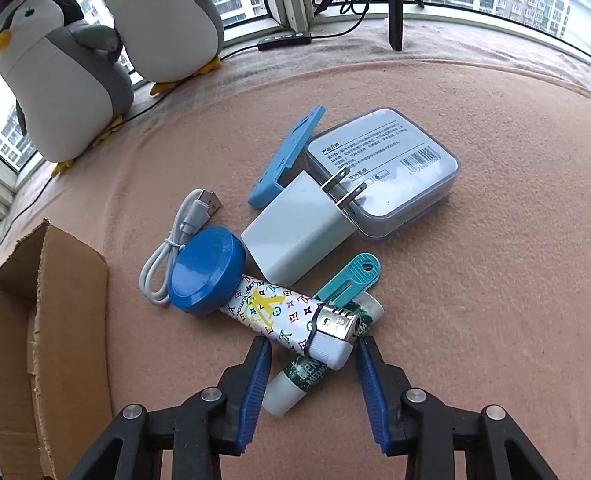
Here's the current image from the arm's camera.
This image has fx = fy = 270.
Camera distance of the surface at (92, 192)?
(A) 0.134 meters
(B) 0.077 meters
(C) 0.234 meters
C
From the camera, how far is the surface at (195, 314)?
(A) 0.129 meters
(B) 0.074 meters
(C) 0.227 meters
A
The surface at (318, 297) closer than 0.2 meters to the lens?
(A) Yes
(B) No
A
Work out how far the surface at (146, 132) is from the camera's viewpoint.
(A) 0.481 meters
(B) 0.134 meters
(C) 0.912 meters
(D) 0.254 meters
D
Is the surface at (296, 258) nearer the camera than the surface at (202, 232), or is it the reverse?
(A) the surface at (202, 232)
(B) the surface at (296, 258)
B
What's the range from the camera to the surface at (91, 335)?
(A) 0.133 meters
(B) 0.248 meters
A
